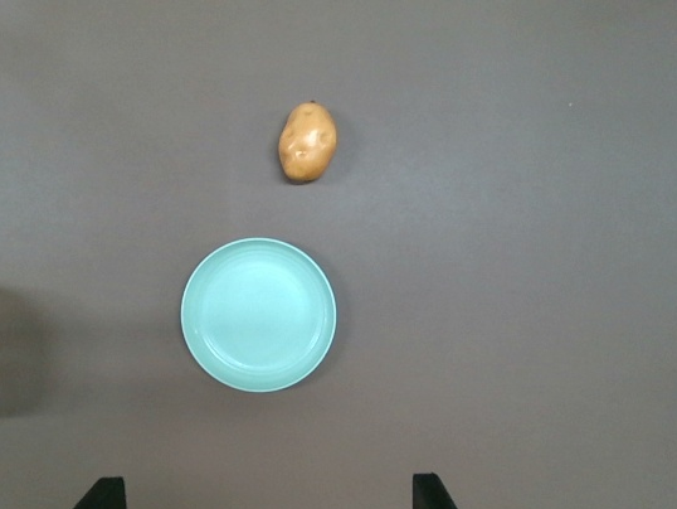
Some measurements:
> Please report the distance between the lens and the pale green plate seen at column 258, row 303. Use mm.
The depth is 633 millimetres.
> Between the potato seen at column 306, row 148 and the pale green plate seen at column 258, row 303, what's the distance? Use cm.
Around 20.2 centimetres.
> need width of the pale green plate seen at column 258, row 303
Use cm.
Around 19.6 centimetres, I'd say.
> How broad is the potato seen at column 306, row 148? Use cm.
Around 6.6 centimetres across.
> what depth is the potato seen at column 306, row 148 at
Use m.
It's about 0.569 metres away.
